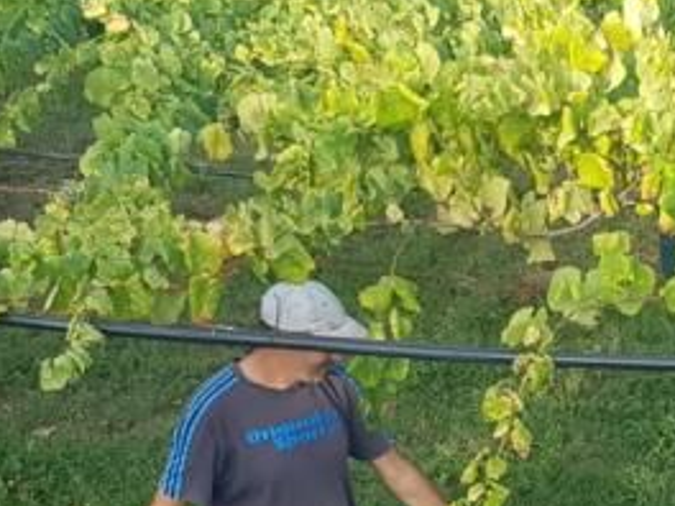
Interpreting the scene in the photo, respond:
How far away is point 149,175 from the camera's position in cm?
545

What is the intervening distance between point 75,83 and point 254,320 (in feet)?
12.9

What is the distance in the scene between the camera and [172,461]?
4.54 meters

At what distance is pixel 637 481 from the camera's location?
694cm

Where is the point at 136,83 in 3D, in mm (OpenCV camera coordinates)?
(-597, -509, 5966)

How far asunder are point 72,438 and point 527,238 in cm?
348

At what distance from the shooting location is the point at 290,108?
14.7ft

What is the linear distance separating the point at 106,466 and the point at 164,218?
2901mm

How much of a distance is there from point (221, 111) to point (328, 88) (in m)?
2.57

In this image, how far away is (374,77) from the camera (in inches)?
173

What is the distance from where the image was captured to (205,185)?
10.7 metres

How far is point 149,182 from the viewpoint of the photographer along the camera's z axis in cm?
530

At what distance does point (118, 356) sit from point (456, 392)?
1518 mm

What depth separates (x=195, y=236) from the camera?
4415mm

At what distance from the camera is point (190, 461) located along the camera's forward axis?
448 cm

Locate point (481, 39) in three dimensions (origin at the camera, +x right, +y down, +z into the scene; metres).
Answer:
(0.41, -0.60, 5.46)

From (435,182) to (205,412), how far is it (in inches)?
29.5

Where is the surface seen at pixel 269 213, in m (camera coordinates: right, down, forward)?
(-0.15, -0.09, 4.41)
